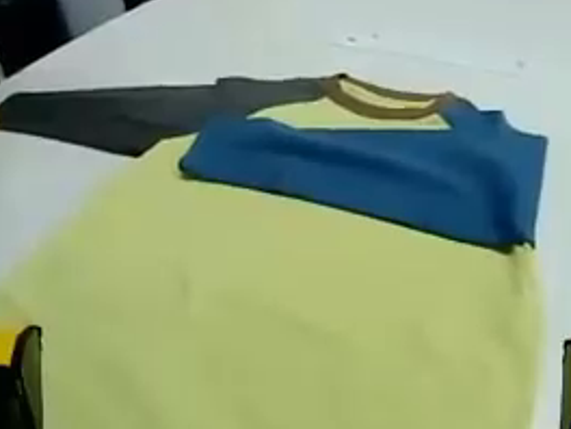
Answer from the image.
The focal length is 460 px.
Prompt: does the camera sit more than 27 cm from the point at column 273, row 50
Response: Yep

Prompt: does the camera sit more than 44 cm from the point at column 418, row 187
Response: Nope

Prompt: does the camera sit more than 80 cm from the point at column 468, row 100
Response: Nope

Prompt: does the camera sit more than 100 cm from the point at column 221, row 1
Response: Nope

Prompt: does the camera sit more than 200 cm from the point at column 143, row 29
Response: Nope

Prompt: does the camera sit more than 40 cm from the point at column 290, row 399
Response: Nope

